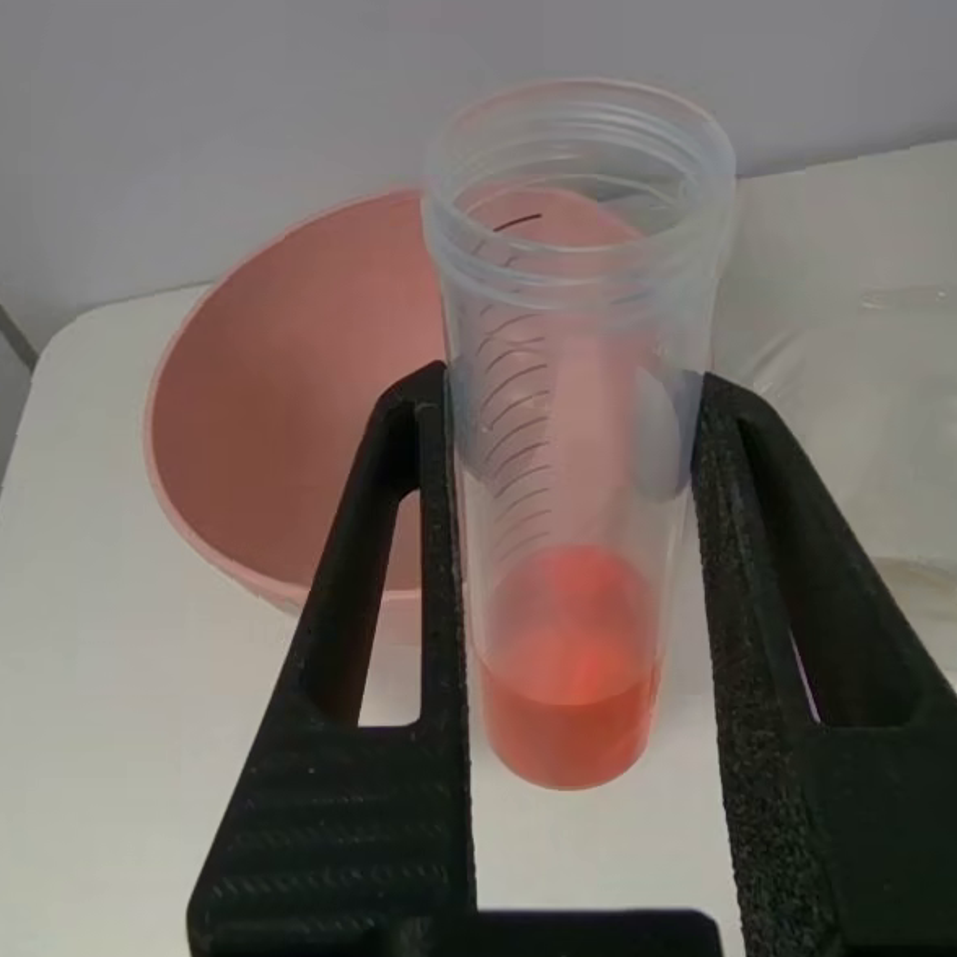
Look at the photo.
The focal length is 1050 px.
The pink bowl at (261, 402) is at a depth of 33 centimetres.
